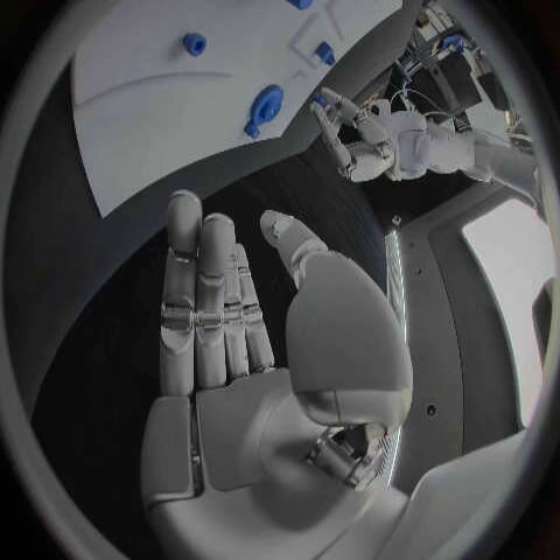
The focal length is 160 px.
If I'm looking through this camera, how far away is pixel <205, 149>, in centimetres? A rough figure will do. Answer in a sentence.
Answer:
It's 18 cm away.
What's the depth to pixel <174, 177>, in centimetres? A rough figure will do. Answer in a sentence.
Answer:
I'd estimate 20 cm.
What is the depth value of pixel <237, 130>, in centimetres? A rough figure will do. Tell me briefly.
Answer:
Somewhere near 20 cm.
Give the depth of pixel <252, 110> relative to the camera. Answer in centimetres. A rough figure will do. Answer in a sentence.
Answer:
I'd say 18 cm.
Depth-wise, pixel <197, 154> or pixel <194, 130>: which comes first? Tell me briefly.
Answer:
pixel <194, 130>
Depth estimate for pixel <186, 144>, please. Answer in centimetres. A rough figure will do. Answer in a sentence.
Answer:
It's 14 cm away.
